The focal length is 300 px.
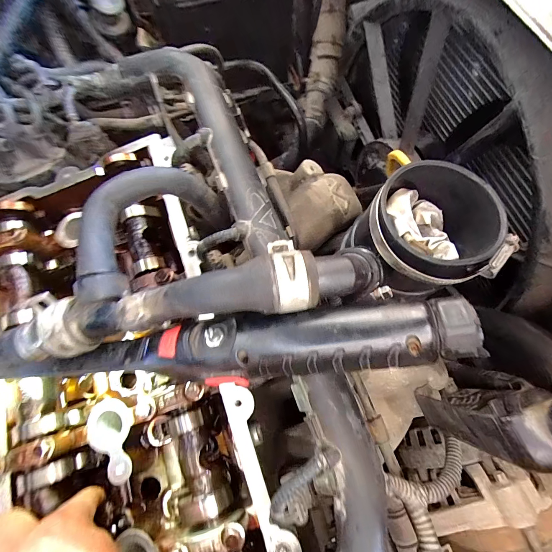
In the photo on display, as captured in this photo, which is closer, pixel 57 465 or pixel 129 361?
pixel 129 361

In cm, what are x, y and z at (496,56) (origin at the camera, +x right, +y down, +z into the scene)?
(17.8, -17.7, 23.9)

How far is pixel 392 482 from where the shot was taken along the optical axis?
176mm

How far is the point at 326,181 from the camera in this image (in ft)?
0.947

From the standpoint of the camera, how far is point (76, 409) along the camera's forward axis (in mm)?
259

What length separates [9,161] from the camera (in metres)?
0.319

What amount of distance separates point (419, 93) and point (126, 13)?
325 mm

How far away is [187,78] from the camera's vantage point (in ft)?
0.844

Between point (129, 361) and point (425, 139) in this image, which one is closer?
point (129, 361)

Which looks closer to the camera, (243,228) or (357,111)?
(243,228)

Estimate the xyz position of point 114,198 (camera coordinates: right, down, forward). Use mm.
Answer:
(-110, -53, 201)

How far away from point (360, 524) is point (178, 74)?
0.360 meters

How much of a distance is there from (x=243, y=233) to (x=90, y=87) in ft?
0.773

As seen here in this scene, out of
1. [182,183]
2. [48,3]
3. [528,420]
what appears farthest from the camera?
[48,3]

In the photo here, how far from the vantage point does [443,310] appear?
136 mm

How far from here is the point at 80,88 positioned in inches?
11.35

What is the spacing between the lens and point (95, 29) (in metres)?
0.306

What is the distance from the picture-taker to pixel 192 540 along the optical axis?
0.625 feet

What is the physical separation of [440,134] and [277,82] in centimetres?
21.8

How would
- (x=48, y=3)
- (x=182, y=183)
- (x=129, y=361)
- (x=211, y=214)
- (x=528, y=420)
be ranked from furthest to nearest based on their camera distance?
(x=48, y=3), (x=211, y=214), (x=182, y=183), (x=129, y=361), (x=528, y=420)

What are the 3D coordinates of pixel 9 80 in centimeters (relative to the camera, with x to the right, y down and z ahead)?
(-26.1, -19.2, 28.9)

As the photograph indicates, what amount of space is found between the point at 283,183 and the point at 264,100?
25.0cm

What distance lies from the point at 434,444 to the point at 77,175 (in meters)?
0.423
